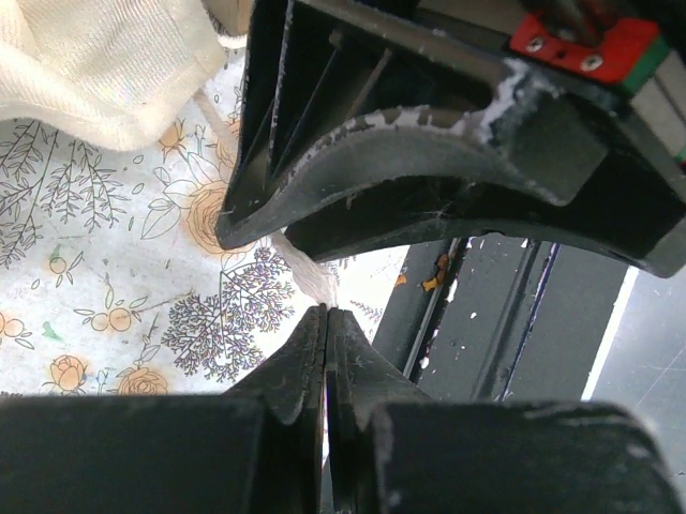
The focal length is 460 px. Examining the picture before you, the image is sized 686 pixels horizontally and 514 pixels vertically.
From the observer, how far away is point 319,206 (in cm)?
11.8

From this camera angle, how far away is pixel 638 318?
1.054ft

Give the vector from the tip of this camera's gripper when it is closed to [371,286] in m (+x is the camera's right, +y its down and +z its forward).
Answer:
(0.020, -0.003, 0.129)

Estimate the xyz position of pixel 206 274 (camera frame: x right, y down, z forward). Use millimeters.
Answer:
(-76, 10, 256)

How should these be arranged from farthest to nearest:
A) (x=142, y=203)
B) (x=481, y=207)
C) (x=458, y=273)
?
(x=458, y=273)
(x=142, y=203)
(x=481, y=207)

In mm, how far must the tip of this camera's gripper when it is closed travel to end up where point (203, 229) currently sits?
133

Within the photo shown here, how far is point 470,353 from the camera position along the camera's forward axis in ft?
0.971

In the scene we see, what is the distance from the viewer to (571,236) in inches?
3.93

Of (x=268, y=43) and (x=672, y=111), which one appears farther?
(x=268, y=43)

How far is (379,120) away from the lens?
0.242 feet

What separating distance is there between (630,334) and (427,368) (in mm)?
153

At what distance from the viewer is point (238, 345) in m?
0.263

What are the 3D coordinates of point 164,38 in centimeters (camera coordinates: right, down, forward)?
(-6.0, -7.4, 15.5)

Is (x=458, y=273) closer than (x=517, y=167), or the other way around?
(x=517, y=167)

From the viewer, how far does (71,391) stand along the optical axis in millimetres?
244

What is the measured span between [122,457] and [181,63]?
0.164 meters

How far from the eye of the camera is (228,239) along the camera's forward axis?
147mm

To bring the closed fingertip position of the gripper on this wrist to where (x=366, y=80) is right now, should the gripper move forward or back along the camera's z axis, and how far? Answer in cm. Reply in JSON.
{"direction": "back", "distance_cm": 4.6}

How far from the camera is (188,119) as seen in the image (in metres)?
0.248

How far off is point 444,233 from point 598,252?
0.041m

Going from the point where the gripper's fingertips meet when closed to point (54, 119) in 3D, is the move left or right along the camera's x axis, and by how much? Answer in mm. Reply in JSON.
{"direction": "left", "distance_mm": 82}

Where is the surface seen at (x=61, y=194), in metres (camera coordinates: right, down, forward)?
(-0.146, -0.033, 0.236)

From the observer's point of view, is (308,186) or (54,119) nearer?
(308,186)

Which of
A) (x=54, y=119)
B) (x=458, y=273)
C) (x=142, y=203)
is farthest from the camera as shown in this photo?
(x=458, y=273)

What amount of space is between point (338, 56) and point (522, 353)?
252 millimetres

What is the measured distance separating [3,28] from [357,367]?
0.411 feet

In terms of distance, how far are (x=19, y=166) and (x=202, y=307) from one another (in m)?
0.116
